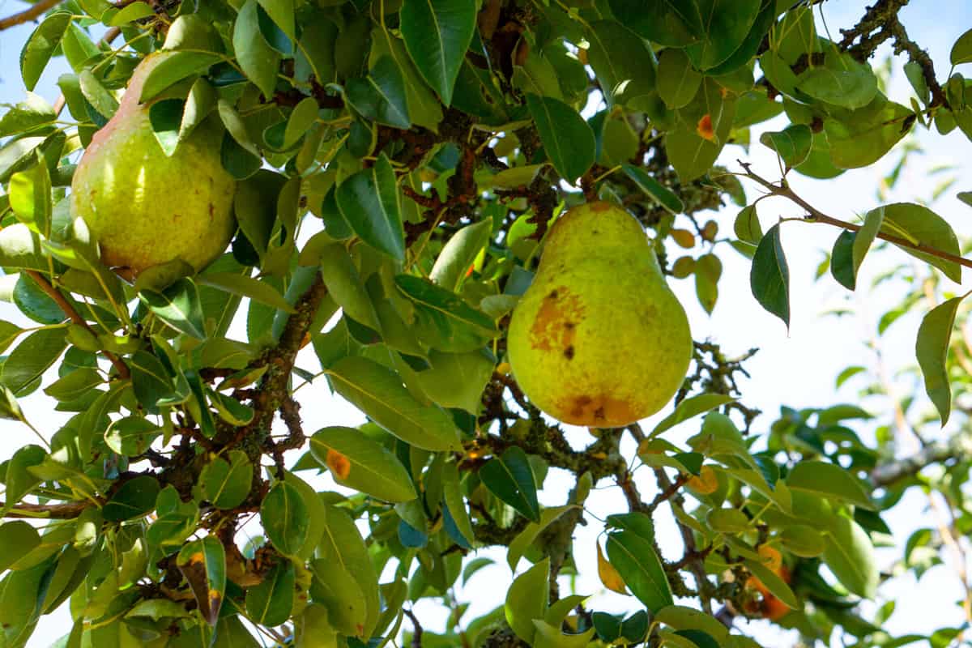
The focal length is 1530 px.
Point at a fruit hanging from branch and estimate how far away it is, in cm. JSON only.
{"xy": [152, 190], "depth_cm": 65.9}
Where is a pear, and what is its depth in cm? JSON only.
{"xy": [598, 325], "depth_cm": 67.7}
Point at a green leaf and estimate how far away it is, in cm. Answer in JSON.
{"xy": [392, 404], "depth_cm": 70.7}
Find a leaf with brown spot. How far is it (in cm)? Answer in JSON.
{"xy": [205, 574], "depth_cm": 66.6}
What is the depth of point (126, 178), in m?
0.658
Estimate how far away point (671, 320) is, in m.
0.691
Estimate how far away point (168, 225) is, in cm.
65.8
